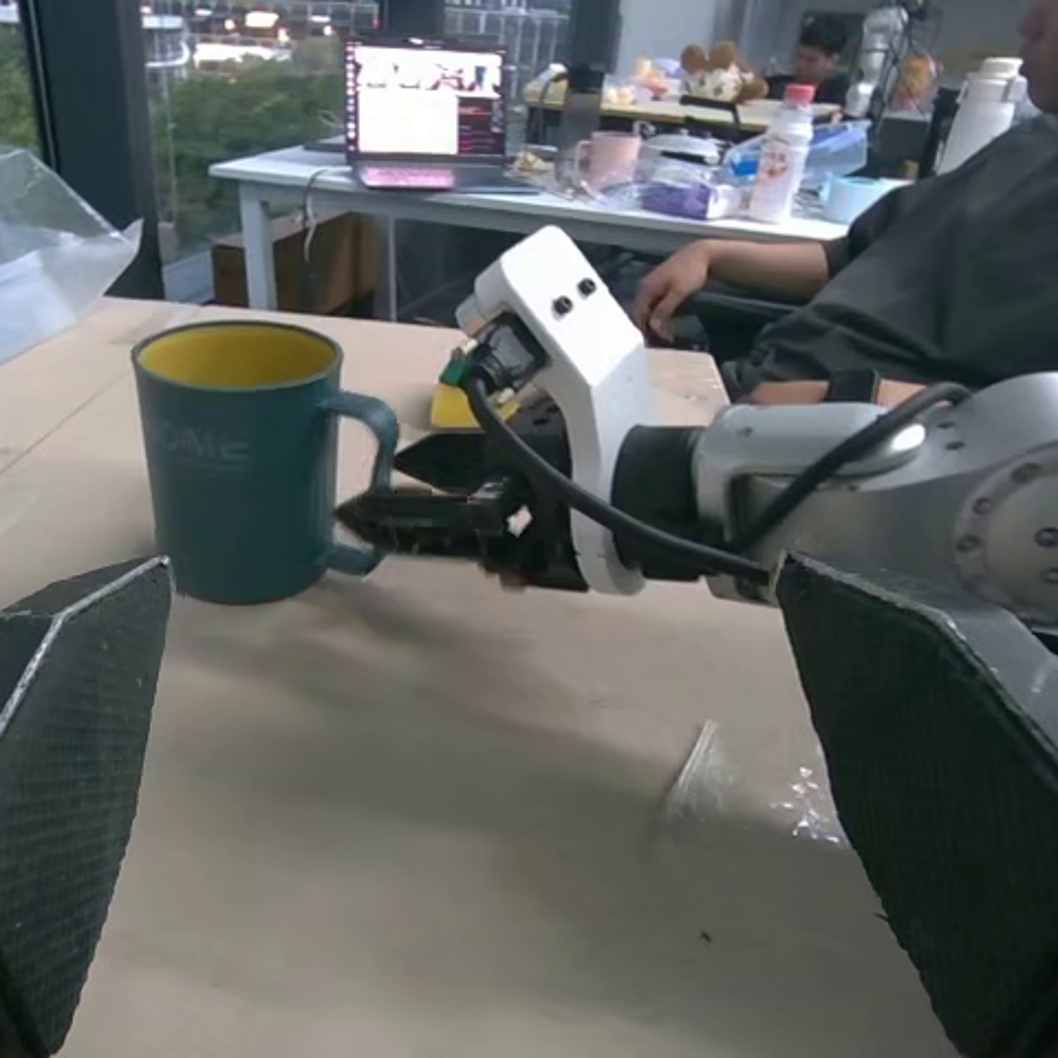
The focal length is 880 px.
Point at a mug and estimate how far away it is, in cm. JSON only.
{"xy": [243, 402], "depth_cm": 29.9}
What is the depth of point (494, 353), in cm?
24.4
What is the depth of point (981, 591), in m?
0.214
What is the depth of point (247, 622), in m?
0.335
